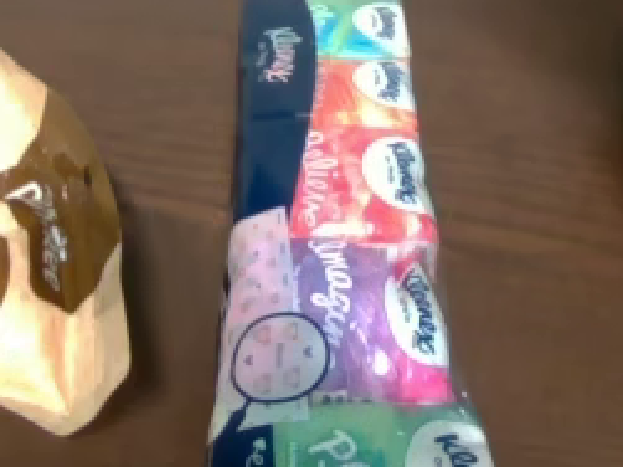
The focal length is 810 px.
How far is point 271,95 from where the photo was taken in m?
0.294

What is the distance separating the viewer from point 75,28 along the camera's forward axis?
0.437 m

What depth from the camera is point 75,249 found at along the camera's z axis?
27.6cm

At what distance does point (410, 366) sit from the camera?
219 mm

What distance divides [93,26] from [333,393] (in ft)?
1.004

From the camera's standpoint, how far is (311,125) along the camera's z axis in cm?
28.3

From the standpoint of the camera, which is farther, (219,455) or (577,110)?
(577,110)

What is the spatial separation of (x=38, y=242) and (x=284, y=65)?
0.367 feet

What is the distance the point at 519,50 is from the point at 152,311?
0.859ft

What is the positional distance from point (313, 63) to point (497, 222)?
10.6 centimetres

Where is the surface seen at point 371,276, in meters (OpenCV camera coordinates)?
(0.017, 0.012, 0.236)

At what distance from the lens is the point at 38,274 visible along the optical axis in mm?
267

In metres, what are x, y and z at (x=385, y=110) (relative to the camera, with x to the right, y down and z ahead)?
(0.027, -0.045, 0.294)

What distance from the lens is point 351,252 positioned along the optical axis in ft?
0.794

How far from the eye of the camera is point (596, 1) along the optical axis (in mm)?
490

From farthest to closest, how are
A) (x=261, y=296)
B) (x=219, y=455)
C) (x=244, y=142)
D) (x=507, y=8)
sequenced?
(x=507, y=8) → (x=244, y=142) → (x=261, y=296) → (x=219, y=455)

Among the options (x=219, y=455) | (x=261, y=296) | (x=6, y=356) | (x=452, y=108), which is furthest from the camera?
(x=452, y=108)

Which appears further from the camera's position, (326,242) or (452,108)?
(452,108)

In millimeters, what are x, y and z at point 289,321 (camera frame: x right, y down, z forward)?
(-6, 23, 221)

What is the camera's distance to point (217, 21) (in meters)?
0.449

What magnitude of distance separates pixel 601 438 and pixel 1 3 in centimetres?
38.1

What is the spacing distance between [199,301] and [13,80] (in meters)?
0.107

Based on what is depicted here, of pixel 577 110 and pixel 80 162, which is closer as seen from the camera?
pixel 80 162
